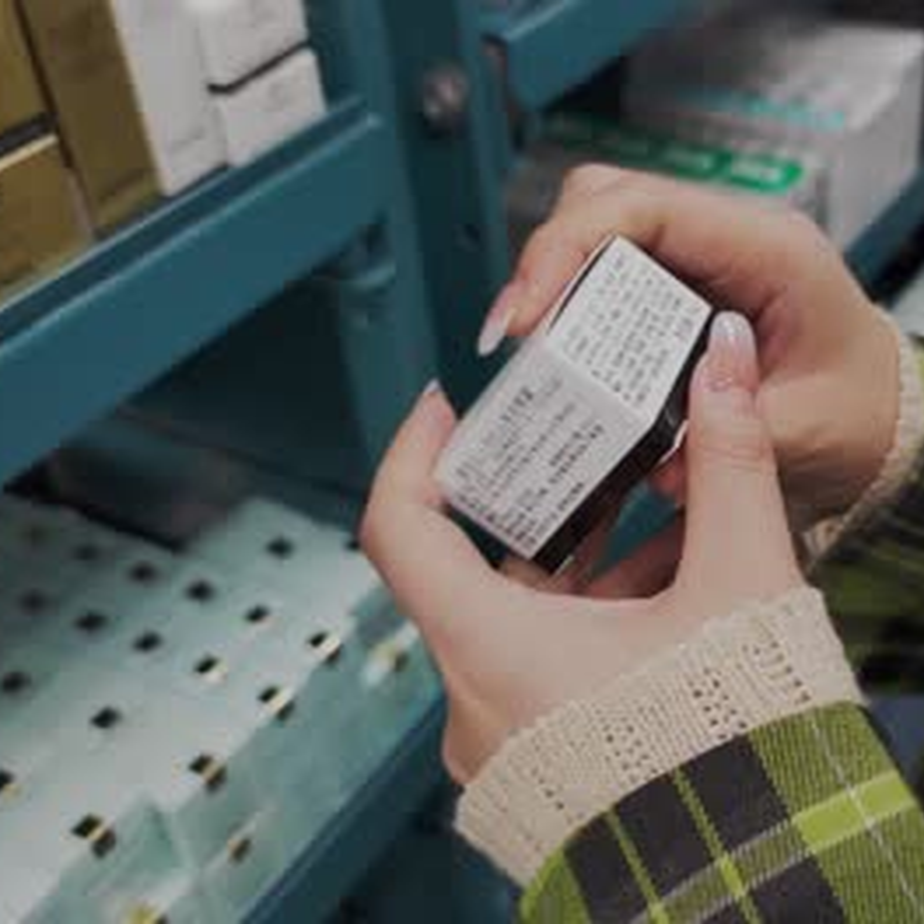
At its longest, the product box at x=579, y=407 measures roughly 7.3 cm.
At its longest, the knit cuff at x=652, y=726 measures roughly 8.9 cm.
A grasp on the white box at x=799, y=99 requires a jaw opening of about 11.5 cm.
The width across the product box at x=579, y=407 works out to 4.1 cm.
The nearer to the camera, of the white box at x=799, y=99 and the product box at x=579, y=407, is the product box.
